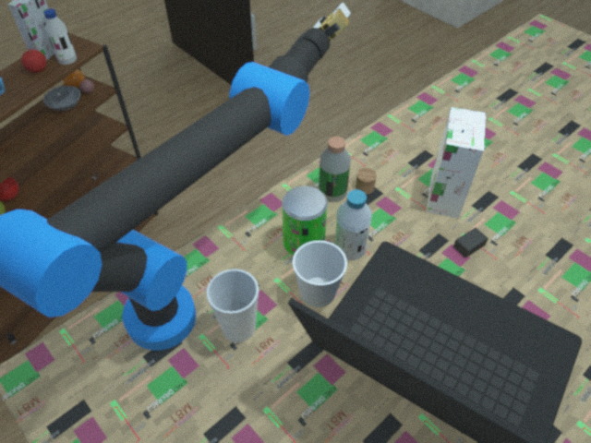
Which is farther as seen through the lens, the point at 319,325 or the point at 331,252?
the point at 331,252

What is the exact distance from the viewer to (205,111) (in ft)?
8.438

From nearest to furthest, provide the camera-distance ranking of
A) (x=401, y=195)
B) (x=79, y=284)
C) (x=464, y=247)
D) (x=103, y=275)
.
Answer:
(x=79, y=284) → (x=103, y=275) → (x=464, y=247) → (x=401, y=195)

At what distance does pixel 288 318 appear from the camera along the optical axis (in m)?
0.841

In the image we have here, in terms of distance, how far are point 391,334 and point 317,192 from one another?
252mm

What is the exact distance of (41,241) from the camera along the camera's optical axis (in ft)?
1.714

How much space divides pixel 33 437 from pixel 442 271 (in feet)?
2.159

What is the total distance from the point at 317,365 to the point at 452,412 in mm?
226

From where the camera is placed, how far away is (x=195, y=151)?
2.160ft

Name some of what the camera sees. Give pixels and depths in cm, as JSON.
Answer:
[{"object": "can", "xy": [303, 217], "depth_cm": 83.2}, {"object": "cylinder", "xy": [366, 180], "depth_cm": 98.8}]

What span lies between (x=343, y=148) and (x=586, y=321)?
1.571 feet

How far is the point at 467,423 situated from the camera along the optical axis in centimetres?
62.9

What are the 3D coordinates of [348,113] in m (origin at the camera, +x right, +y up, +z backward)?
(0.256, 0.524, -2.564)

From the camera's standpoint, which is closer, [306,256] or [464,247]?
[306,256]

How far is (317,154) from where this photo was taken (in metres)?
2.379

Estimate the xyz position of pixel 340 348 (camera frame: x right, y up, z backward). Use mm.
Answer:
(59, -167, -697)

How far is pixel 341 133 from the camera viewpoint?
2.470 meters

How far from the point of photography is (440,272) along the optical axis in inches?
34.75
